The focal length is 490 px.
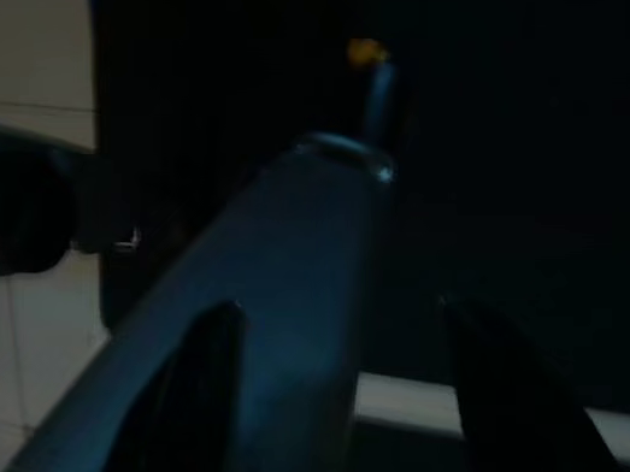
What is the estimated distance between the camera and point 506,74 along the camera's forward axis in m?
0.394

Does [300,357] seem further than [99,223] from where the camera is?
No

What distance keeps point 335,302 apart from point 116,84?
0.413 meters

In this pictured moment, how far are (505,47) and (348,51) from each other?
0.407 feet

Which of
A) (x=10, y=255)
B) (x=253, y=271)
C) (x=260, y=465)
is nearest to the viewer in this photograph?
(x=260, y=465)

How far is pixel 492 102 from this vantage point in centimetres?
40.0

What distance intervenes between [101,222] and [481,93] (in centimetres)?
31.5

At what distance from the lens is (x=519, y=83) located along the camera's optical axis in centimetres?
39.4

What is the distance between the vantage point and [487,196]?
41.4 centimetres

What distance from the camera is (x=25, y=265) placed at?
1.042ft

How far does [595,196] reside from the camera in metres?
0.399

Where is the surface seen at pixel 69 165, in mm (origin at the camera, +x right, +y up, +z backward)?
(-167, 48, -329)

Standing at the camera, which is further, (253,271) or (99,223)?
(99,223)

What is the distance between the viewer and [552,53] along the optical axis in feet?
1.264

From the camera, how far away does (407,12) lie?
40.0 cm

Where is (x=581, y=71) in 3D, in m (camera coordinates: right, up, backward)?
(0.206, 0.127, -0.383)

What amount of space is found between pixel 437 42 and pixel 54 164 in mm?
303

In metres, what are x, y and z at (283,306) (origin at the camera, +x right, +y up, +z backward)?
(-0.008, -0.019, -0.131)

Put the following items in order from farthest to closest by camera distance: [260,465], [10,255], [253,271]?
[10,255] → [253,271] → [260,465]

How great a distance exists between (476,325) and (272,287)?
6.1cm

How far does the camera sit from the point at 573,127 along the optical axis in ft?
1.286

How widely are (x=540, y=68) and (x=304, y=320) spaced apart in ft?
1.155
